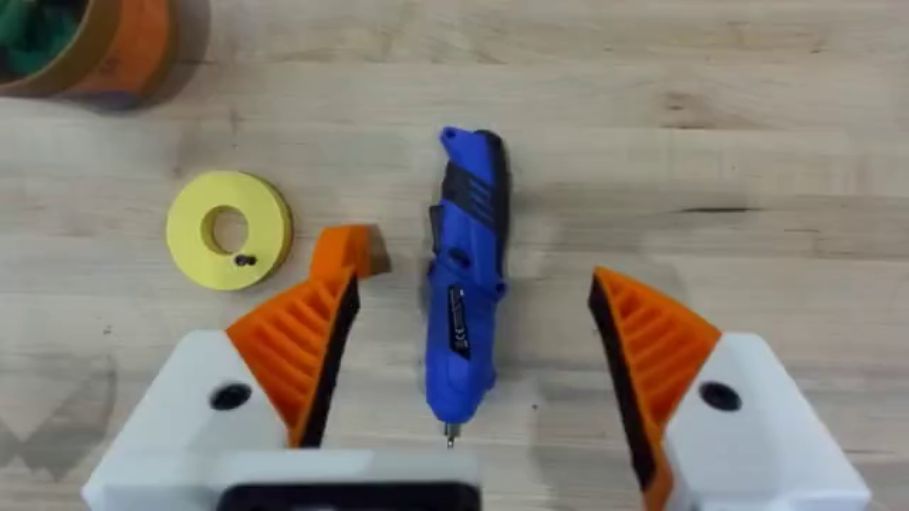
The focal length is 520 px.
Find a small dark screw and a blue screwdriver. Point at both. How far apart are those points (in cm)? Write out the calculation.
Small dark screw: pixel (245, 263), depth ≈ 36.9 cm
Blue screwdriver: pixel (467, 290), depth ≈ 34.7 cm
Difference across the image ≈ 15.9 cm
Depth difference = 36.9 − 34.7 = 2.2 cm
Total distance = √(difference across the image² + depth difference²) = √(15.9² + 2.2²) = 16.1 cm
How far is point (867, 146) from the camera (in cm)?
36.9
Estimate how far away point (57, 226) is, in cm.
40.3
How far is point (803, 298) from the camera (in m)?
0.38
